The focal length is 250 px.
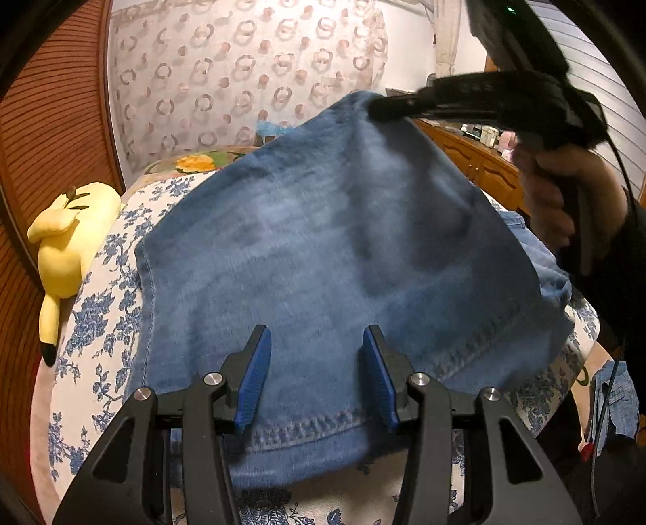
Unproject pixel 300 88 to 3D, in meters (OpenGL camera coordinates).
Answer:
(-0.136, 1.467, -1.607)

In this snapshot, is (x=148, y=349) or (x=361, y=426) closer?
(x=361, y=426)

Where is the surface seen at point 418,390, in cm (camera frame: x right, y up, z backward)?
(3.2, -3.8, -6.8)

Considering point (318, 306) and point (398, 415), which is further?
point (318, 306)

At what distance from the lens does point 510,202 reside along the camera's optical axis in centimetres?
104.4

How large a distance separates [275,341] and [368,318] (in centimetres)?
4.8

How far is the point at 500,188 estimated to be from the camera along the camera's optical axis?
1093 millimetres

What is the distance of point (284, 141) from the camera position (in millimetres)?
180

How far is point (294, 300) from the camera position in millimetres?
131

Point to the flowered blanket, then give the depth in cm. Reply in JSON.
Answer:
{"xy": [198, 162], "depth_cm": 105.5}

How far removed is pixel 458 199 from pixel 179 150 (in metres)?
2.153

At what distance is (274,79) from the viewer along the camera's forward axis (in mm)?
1501

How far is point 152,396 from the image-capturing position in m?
0.060

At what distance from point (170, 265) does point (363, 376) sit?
15.0cm

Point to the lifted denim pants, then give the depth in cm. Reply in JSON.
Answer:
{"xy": [323, 250], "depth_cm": 14.8}

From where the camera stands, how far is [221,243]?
0.518 ft

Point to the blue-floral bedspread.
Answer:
[101, 323]

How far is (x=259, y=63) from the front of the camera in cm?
137.0

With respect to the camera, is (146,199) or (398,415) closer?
(398,415)

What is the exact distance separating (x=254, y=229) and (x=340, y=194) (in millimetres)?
63
